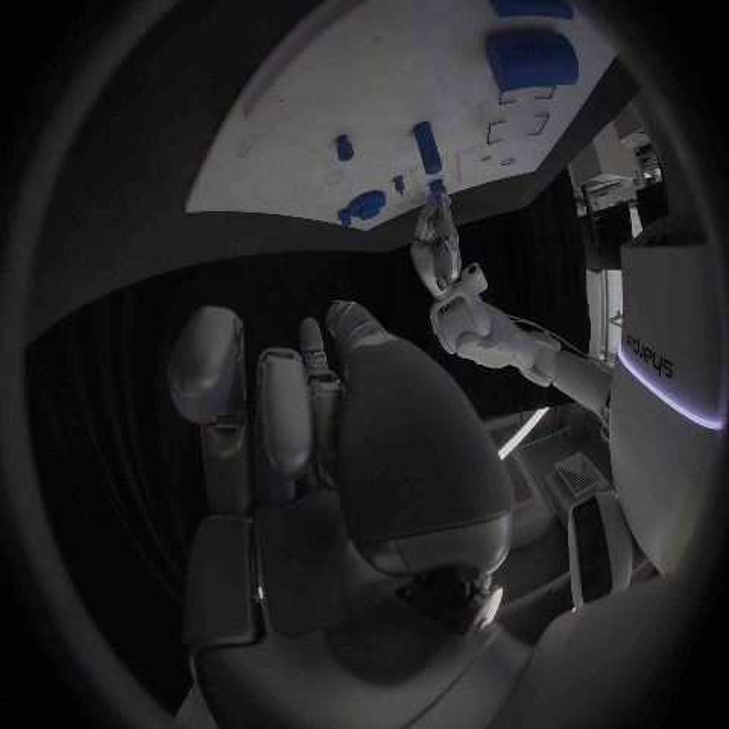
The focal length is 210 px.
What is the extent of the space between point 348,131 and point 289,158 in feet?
0.192

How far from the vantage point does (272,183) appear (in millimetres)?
163

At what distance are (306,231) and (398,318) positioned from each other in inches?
31.53

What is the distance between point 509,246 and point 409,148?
1.596m

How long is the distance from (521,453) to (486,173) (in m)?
3.014

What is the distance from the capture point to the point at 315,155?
150mm

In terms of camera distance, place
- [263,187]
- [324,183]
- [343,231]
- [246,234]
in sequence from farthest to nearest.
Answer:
[343,231], [246,234], [324,183], [263,187]

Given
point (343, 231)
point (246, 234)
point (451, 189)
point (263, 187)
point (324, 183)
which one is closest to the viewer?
point (263, 187)

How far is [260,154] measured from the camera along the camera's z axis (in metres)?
0.120

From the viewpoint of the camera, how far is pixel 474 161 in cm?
21.0

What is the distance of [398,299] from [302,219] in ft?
2.812

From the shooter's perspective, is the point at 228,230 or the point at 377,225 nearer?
the point at 228,230

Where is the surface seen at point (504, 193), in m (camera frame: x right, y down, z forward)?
(0.357, -0.333, 0.369)

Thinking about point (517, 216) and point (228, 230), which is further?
point (517, 216)

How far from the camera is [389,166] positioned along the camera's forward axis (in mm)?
201

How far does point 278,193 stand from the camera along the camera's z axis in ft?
0.609

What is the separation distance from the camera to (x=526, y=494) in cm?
187.2

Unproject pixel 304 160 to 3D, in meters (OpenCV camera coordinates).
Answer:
(-0.053, -0.149, 0.151)

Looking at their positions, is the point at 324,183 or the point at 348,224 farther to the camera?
the point at 348,224

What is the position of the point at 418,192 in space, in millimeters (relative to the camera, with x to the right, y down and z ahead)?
(99, -235, 303)

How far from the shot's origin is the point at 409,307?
3.516 feet

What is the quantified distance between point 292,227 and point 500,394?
159.6cm

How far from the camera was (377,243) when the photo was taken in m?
0.638
